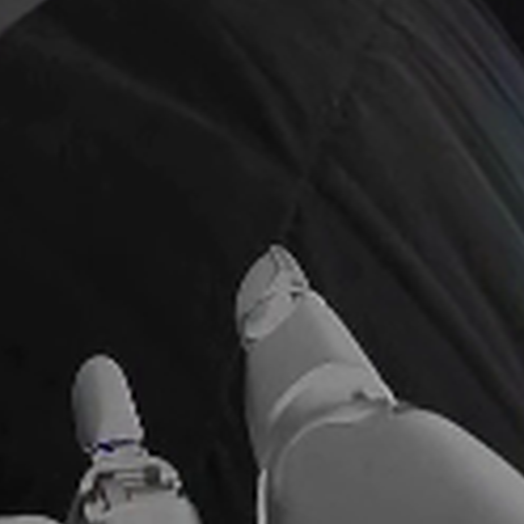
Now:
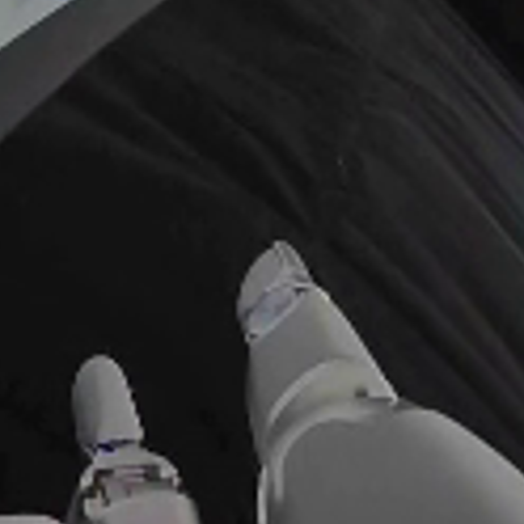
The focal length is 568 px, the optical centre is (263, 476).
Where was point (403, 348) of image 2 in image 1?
[388, 303]
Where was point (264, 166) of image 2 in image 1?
[253, 102]
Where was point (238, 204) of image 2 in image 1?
[227, 137]
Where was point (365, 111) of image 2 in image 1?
[360, 58]
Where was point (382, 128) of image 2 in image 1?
[376, 77]
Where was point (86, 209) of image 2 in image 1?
[71, 129]
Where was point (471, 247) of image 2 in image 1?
[458, 203]
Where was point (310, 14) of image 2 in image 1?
out of view
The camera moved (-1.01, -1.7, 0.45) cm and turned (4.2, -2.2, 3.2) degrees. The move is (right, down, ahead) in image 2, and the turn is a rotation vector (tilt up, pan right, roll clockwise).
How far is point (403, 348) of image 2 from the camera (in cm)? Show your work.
Same point in image 1: (388, 303)
Lens distortion: too large to triangulate
Estimated depth ≈ 93.8 cm
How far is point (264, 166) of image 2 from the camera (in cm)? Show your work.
Same point in image 1: (253, 102)
Lens distortion: too large to triangulate
Estimated depth ≈ 91.5 cm
